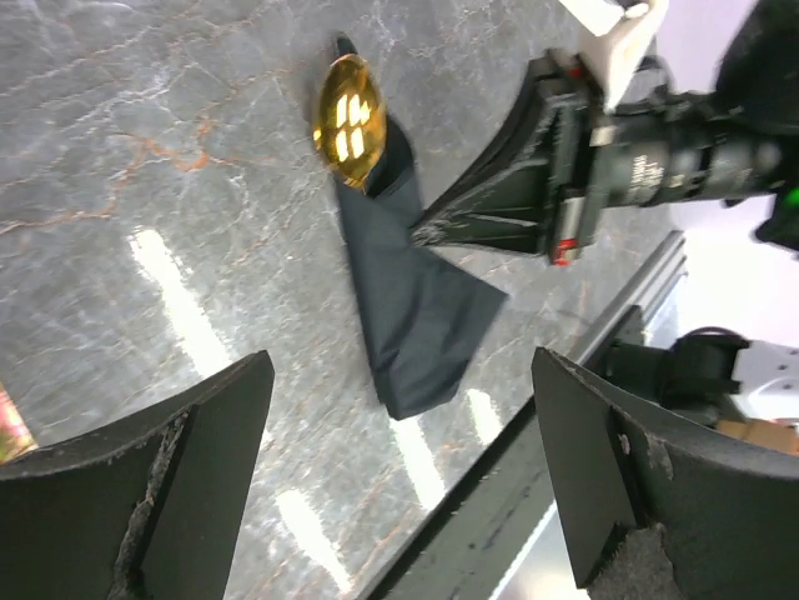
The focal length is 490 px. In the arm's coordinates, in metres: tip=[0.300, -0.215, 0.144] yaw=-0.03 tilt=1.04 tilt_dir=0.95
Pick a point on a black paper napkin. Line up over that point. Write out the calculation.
Black paper napkin: pixel (428, 313)
Where the gripper would land: (218, 324)
Offset right in the image ≈ 0.142 m
Offset up in the image ≈ -0.004 m
Image right, in the arm's axes = (cos(yaw), sin(yaw)) = (cos(-0.03), sin(-0.03)) = (1.000, -0.030)
Image up, in the arm's axes = (-sin(yaw), cos(yaw)) = (0.030, 1.000)
Move = offset right × image right + offset up × image up = 0.142 × (1.000, -0.030) + (-0.004) × (0.030, 1.000) = (0.142, -0.008) m
New position = tip + move = (0.300, -0.215) + (0.142, -0.008) = (0.442, -0.223) m
Distance to move = √(0.142² + (-0.008)²) = 0.142 m
Lined up to begin with (within 0.02 m)? 0.142 ≥ 0.02, so no
